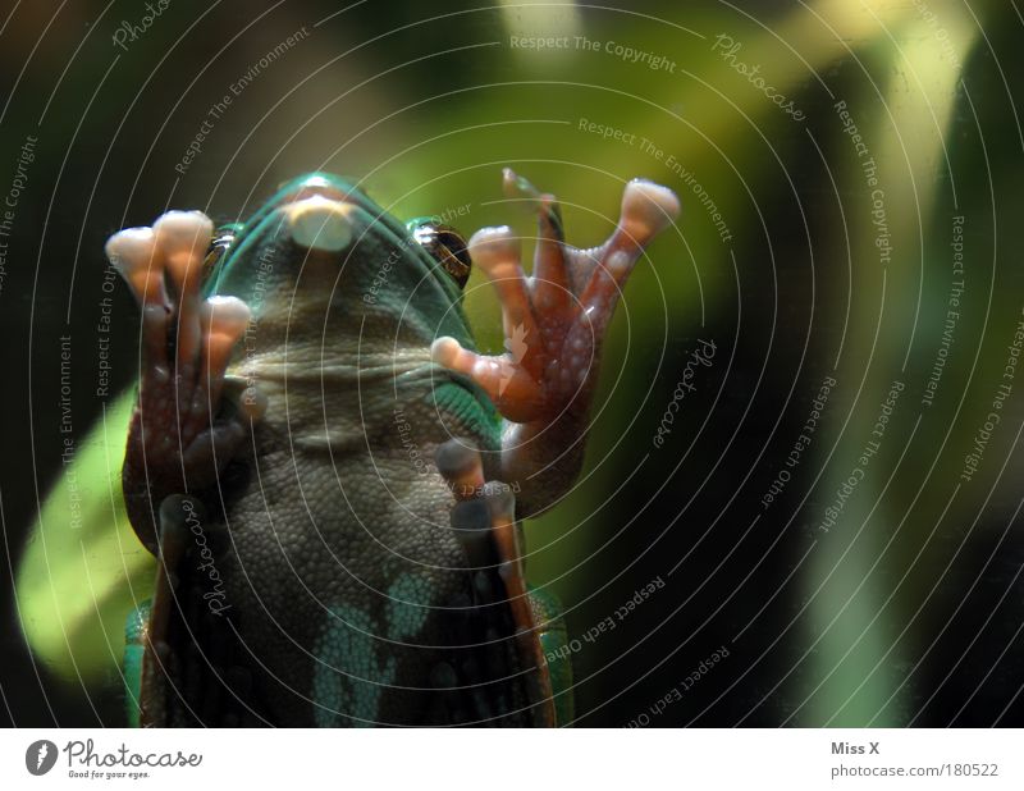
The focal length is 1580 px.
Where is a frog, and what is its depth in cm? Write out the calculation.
Location: (356, 457)
Edge pixels: (275, 726), (506, 169)
Size in pixels = √((506 - 275)² + (726 - 169)²) = 603 px
True size ≈ 5.6 cm
Distance from the camera = focal length · true size / size in pixels = 1580 · 5.6 / 603 = 14.7 cm
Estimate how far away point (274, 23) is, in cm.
15.3
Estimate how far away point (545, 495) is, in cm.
15.1
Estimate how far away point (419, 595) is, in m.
0.15
